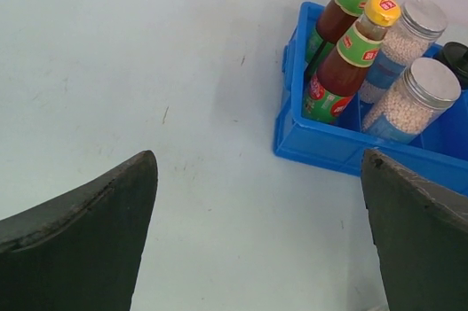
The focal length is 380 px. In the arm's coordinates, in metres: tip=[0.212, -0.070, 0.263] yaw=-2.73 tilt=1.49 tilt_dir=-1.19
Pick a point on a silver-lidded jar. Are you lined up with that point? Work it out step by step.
Silver-lidded jar: at (422, 95)
Going straight down, the gripper lands at: (180, 285)
Error right in the picture ≈ 0.197 m
Error up in the picture ≈ 0.154 m
Picture right, in the arm's axes = (cos(yaw), sin(yaw)) = (cos(-2.73), sin(-2.73)) = (-0.916, -0.400)
Picture up, in the arm's axes = (-sin(yaw), cos(yaw)) = (0.400, -0.916)
Move = error right × picture right + error up × picture up = 0.197 × (-0.916, -0.400) + 0.154 × (0.400, -0.916) = (-0.119, -0.220) m
New position = tip + move = (0.212, -0.070) + (-0.119, -0.220) = (0.093, -0.290) m
Distance to move = √((-0.119)² + (-0.220)²) = 0.250 m
Lined up (within 0.02 m)? 0.250 ≥ 0.02, so no
